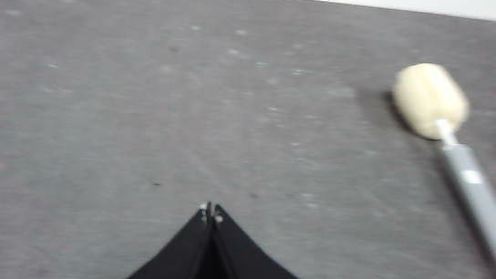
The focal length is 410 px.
<question>Quick one: depth of the brush handle (m)? No need to be exact. Tell me briefly.</question>
<answer>The brush handle sits about 0.33 m away.</answer>
<question>Find the left/right offset of the brush handle relative to the tips of the gripper. Measure in m. No need to be exact. Tell me briefly.</question>
<answer>0.20 m right.</answer>
